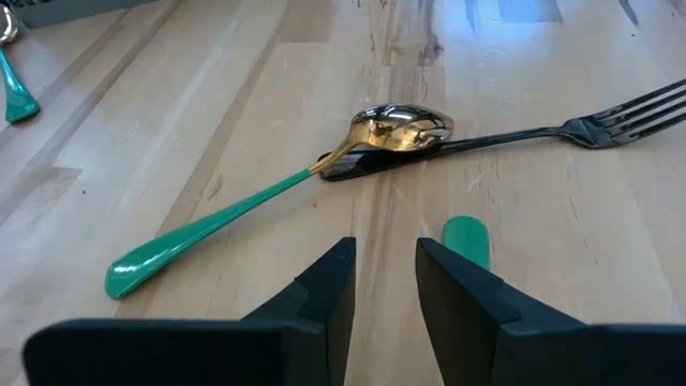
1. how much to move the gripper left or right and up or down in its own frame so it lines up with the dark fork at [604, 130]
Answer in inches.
The sideways and vertical offset from the gripper's axis to the dark fork at [604, 130] is 5.1in right and 1.0in up.
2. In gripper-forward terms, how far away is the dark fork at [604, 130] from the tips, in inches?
Looks like 3.6in.
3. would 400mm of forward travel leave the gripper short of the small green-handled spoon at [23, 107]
Nope
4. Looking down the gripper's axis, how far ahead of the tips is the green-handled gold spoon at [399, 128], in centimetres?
Close to 9.4cm.
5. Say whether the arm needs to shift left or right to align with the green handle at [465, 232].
Going by the photo, right.
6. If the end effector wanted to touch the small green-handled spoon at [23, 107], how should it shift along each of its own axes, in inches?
The gripper should go 9.8in left, 1.2in up and 6.4in forward.
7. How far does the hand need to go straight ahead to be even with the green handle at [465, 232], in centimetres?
4.6cm ahead.
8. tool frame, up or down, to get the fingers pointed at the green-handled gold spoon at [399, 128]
In gripper coordinates, pointing straight at the green-handled gold spoon at [399, 128] requires the gripper to move up.
